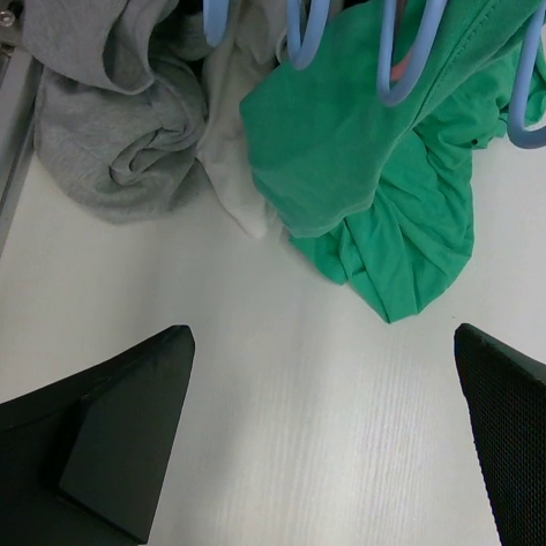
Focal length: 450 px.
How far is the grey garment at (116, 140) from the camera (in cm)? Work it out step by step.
Actual size ≈ 11.8 cm
Edge pixels: (38, 153), (203, 126)
Apparent size = √((203 − 38)² + (153 − 126)²) = 167 px
Depth = focal length × actual size ÷ apparent size = 450 × 11.8 ÷ 167 = 31.8 cm
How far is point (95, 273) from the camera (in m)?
0.342
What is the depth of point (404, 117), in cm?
13.8
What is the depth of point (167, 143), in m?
0.344
